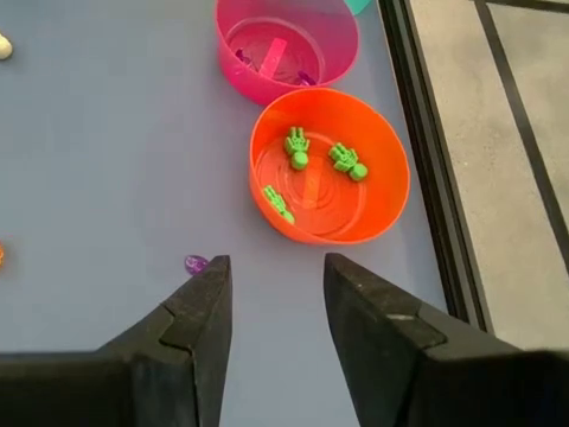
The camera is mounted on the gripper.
The horizontal and vertical correction to target the pink bowl near (289, 39) is 35 mm to the right and 79 mm up.
Measured at the fingertips, my distance to the orange bowl near (344, 211) is 208 mm.
The camera is separated from the pink bowl near (289, 39) by 347 mm.
